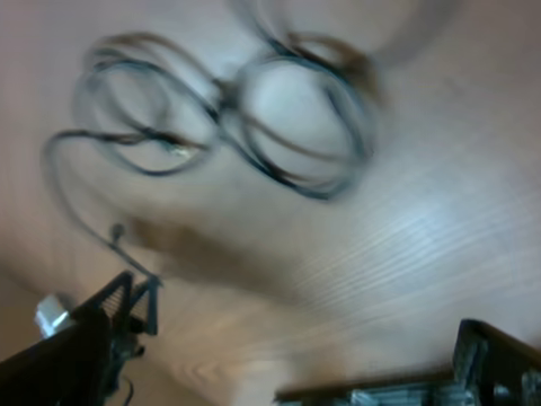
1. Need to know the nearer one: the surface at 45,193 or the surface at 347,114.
The surface at 347,114
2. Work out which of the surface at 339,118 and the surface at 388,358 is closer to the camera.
The surface at 339,118
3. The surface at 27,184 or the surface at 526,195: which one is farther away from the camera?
The surface at 27,184
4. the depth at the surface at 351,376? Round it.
56 centimetres
